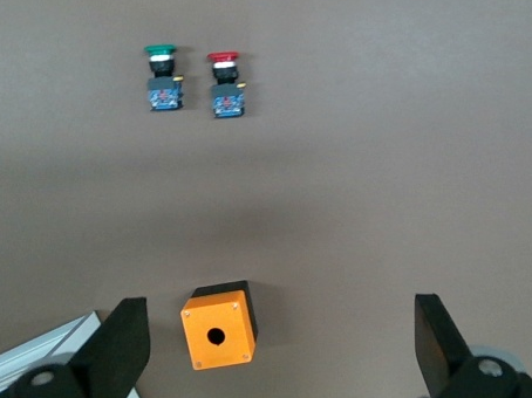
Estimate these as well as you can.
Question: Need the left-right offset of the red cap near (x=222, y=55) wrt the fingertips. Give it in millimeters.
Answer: 92 to the left

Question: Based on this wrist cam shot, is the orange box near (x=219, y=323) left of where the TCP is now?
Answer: Yes

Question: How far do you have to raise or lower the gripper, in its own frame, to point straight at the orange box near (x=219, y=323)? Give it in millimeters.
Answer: 204 down

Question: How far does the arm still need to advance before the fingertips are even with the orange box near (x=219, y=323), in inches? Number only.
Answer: 14.1

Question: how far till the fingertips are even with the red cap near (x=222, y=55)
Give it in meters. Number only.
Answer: 0.387

